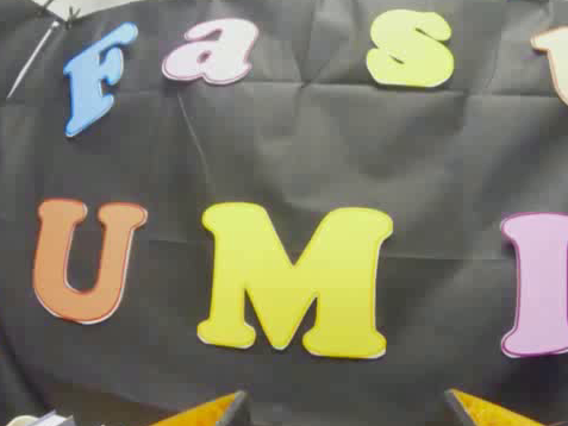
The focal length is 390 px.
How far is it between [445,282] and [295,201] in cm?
31.3

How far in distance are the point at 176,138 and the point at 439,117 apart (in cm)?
53.6

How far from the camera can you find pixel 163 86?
843 millimetres

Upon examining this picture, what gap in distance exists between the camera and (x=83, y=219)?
0.769 meters

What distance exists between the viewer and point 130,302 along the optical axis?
0.726 m

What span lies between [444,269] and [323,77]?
1.625 feet

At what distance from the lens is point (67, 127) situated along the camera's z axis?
0.811 metres

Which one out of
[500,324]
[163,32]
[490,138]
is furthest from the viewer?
[163,32]

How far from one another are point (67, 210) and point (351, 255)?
24.02 inches

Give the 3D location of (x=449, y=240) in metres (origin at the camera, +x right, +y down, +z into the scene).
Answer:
(0.288, 0.050, 0.641)

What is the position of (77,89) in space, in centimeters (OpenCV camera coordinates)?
(-51.5, -35.6, 83.4)

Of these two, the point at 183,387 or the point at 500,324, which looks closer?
the point at 500,324

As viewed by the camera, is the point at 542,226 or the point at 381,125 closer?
the point at 542,226

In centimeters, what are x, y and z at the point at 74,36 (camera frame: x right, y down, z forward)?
(-60.7, -57.8, 88.8)

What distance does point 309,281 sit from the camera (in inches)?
26.57

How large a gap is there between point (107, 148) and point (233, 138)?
0.296 m

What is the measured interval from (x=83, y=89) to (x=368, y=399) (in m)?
0.985

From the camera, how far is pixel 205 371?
2.220 feet

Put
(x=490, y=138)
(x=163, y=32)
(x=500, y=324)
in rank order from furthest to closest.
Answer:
(x=163, y=32) > (x=490, y=138) > (x=500, y=324)

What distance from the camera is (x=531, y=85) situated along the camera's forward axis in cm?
67.9

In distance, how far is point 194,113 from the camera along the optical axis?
2.656 feet

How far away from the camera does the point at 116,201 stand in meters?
0.776

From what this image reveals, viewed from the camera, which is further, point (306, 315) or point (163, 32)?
point (163, 32)
